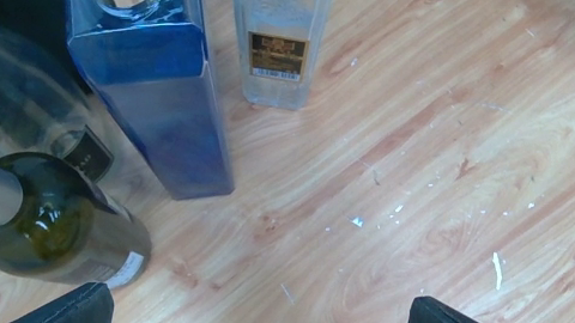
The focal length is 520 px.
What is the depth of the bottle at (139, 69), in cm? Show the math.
Actual span ~ 5.8 cm
Edges: (84, 78), (209, 58)
Apparent span = sqrt((209 - 84)**2 + (78 - 58)**2) = 127 px
Distance from the camera = focal length * actual span / apparent span = 520 * 5.8 / 127 = 23.7 cm
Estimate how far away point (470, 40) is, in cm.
51.4
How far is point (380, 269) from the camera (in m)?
0.479
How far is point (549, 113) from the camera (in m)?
0.502
